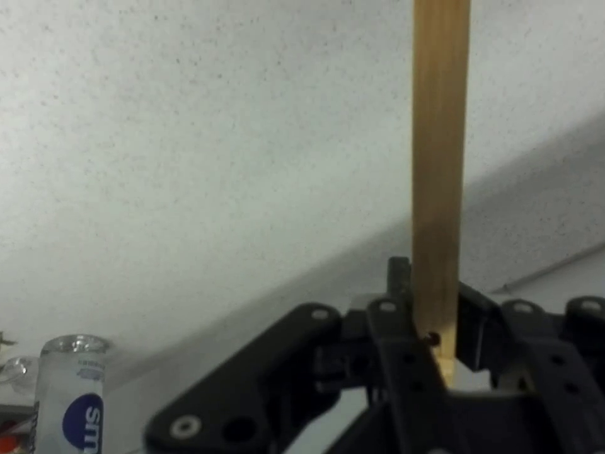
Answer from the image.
Comparing the spot at pixel (560, 54) with the spot at pixel (84, 268), the nearer to the camera is the spot at pixel (560, 54).
The spot at pixel (245, 282) and the spot at pixel (447, 22) are 18.9 in apart.
Measured from the camera, the spot at pixel (486, 110) is 15.6 in away.
